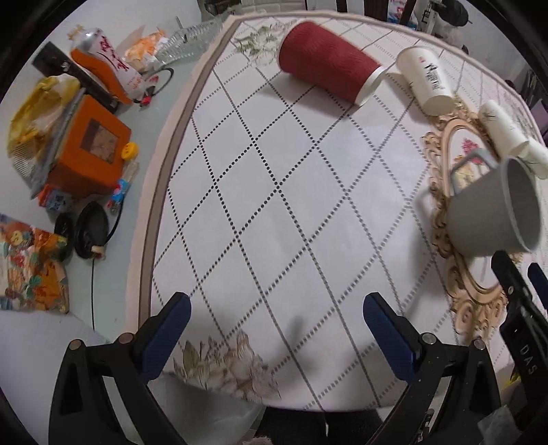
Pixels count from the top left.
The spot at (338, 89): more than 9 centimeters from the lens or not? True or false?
True.
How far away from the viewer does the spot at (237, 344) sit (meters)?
0.184 meters.
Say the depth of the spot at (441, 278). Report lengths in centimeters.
16.5 centimeters.
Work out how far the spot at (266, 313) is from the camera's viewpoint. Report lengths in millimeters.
186 millimeters.
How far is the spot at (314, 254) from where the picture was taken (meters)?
0.189 meters.
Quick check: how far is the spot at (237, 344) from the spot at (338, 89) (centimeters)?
29.0 centimeters.
